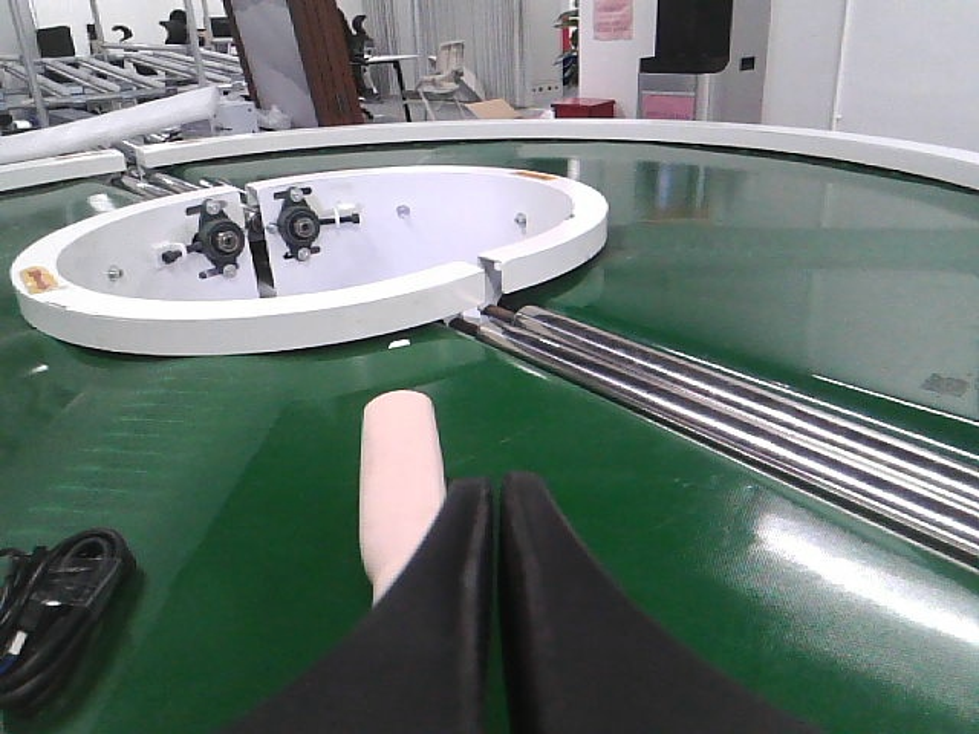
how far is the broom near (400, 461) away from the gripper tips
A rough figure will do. 233 millimetres
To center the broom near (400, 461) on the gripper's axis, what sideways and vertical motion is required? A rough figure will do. left by 39 millimetres, then down by 105 millimetres
